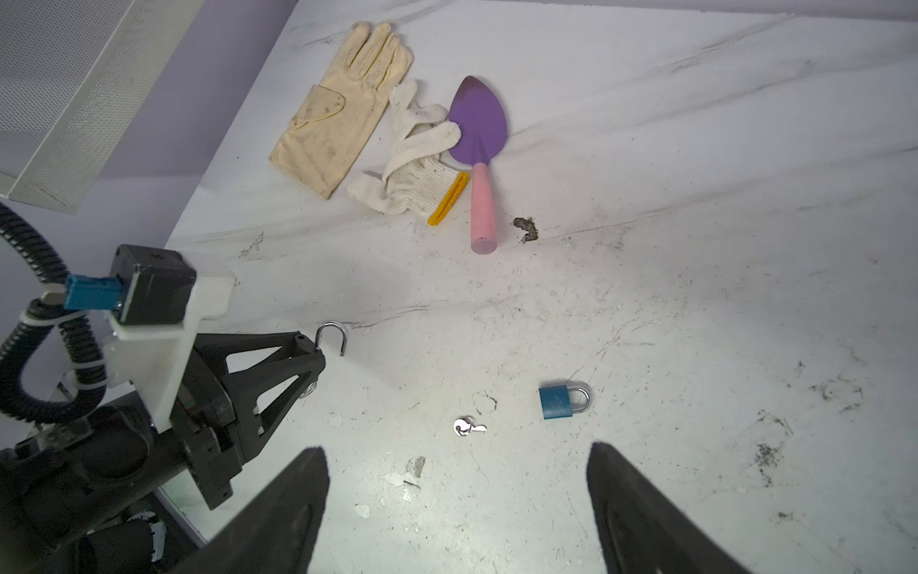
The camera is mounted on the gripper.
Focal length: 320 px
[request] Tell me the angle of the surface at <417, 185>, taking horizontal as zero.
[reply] About 3 degrees.
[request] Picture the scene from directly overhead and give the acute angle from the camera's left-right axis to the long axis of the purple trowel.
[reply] About 87 degrees.
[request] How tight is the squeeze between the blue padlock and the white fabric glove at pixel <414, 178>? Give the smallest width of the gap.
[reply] About 20.8 centimeters.
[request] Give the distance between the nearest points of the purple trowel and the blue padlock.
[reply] About 12.5 centimeters.
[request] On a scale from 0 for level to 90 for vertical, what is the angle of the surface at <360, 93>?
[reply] About 9 degrees.
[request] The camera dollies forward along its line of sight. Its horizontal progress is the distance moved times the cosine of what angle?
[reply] About 69 degrees.
